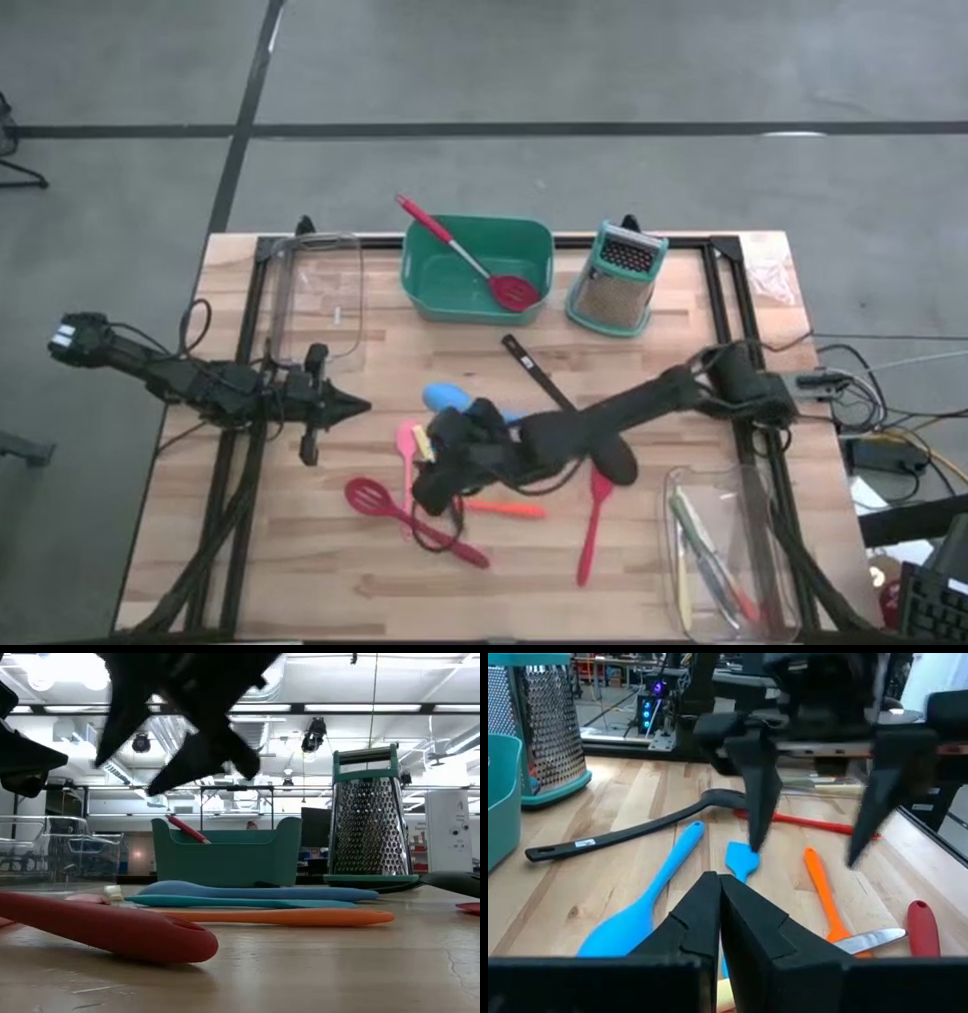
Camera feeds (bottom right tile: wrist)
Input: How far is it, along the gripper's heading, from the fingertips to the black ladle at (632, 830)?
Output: ~0.32m
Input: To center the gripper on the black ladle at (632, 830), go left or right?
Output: Left
